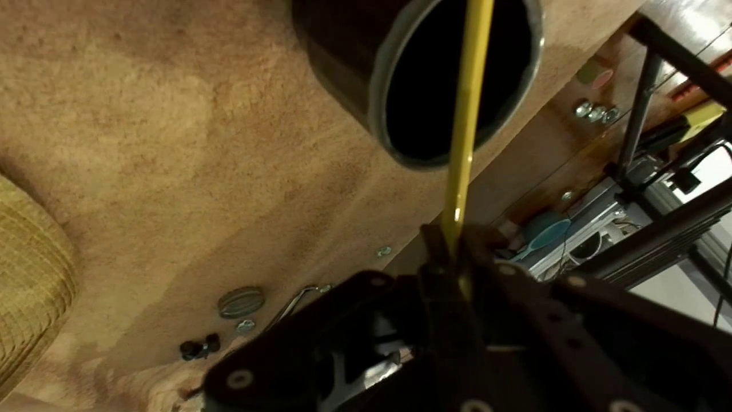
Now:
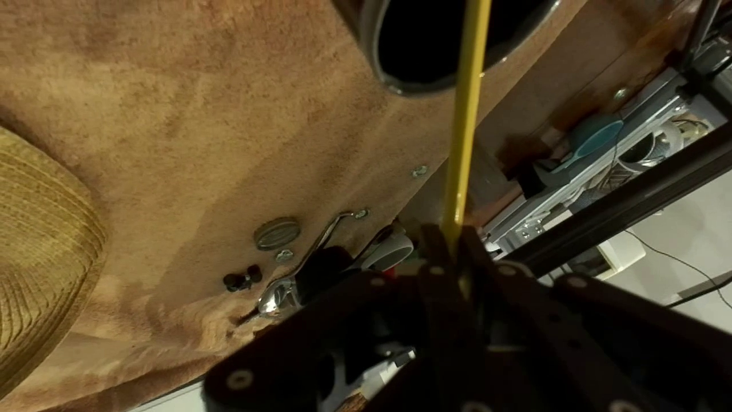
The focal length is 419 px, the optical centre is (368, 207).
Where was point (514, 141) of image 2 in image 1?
[475, 230]
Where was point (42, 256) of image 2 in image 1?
[13, 306]
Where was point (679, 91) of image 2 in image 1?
[616, 198]
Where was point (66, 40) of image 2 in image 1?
[87, 117]
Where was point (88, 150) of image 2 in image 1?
[79, 209]
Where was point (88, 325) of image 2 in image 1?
[33, 386]
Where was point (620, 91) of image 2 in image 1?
[566, 193]
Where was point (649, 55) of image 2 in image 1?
[590, 165]
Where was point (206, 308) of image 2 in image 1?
[157, 377]
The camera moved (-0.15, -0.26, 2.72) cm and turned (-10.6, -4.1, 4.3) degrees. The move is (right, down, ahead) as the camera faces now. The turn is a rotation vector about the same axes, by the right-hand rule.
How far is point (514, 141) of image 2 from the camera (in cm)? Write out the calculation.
Match in image 1: (475, 230)
Lens distortion: small
With the camera's turn undone = (475, 230) rotated by (10.6, 4.1, -4.3) degrees = (507, 142)
Disparity in x = 507 − 514 = -7 px, too small to triangulate
Depth by eye ≈ 54.5 cm
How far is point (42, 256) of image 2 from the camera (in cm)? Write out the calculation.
Match in image 1: (13, 306)
Lens distortion: small
With the camera's turn undone = (13, 306) rotated by (10.6, 4.1, -4.3) degrees = (76, 247)
Disparity in x = 76 − 42 = 34 px
Pixels from centre = 76 − 368 = -292 px
Depth = (focal length × move right − pixels from centre × move ahead) / disparity = (419 × (-0.15) − (-292) × 2.72) / 34 = (-62.85 − (-794.24)) / 34 = 731.39 / 34 = 21.5 cm
